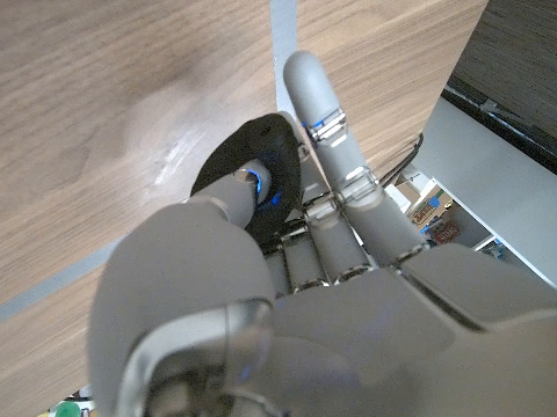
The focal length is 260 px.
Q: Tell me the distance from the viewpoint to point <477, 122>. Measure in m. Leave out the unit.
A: 1.59
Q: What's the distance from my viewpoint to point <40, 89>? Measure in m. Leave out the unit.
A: 0.12
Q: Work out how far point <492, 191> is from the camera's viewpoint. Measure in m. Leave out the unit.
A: 1.33
